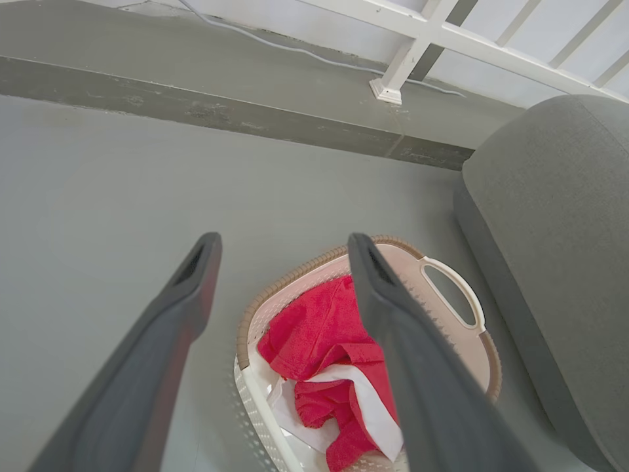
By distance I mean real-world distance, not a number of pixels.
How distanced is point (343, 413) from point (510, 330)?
1.129 ft

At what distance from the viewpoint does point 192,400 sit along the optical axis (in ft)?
1.189

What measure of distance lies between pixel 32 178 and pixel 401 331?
21.80 inches

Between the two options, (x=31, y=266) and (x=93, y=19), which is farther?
(x=93, y=19)

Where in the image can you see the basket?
(468, 356)

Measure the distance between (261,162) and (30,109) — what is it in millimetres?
403

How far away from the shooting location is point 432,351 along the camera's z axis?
7.0 centimetres

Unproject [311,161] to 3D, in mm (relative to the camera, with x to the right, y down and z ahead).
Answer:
(-6, -154, 658)

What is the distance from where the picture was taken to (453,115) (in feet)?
2.827

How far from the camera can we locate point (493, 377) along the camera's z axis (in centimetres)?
37.8

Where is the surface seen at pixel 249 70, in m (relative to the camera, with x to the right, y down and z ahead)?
(-0.131, -0.340, 0.633)

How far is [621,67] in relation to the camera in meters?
0.830

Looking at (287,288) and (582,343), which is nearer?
(287,288)

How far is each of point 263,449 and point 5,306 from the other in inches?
13.52

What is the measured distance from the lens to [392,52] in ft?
3.013

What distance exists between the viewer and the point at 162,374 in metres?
0.064

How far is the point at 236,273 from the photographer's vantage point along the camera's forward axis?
18.38 inches

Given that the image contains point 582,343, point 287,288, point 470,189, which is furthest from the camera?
point 470,189
